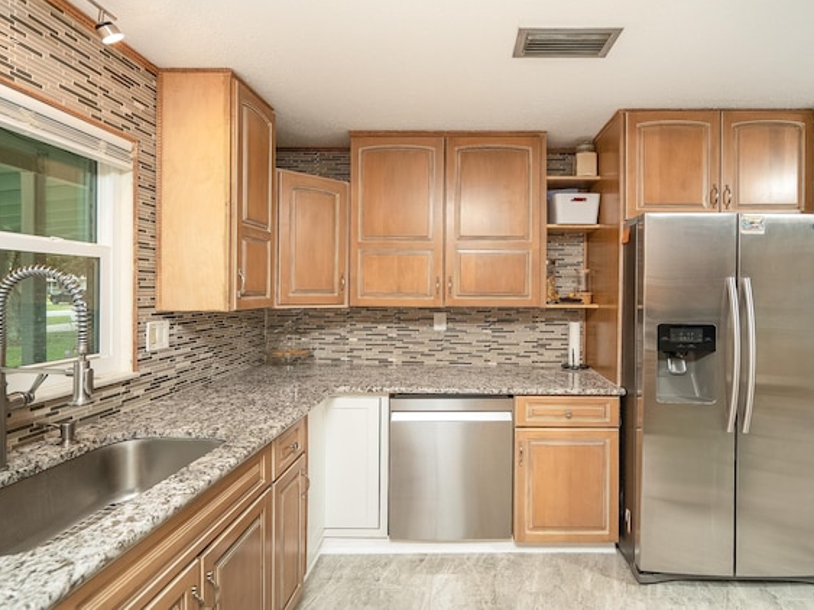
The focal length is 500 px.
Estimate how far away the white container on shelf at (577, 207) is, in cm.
286.3
